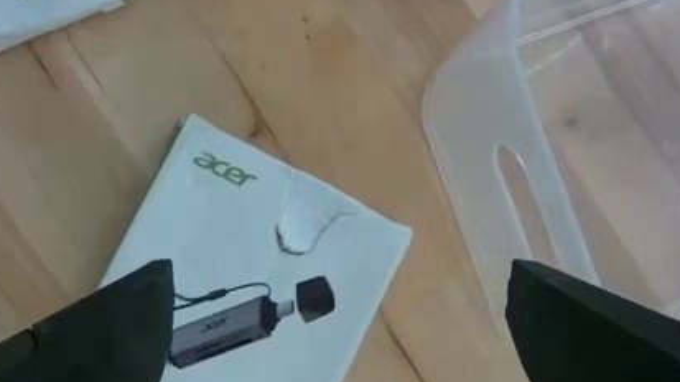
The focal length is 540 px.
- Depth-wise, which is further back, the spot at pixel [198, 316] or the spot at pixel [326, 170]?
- The spot at pixel [326, 170].
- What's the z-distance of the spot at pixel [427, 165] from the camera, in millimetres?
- Approximately 200 mm.
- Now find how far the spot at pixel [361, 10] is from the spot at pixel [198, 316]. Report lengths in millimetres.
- Approximately 121 mm.
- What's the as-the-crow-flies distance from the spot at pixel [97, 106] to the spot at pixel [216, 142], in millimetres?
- Approximately 45 mm.
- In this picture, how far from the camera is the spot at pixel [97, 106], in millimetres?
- Approximately 177 mm.
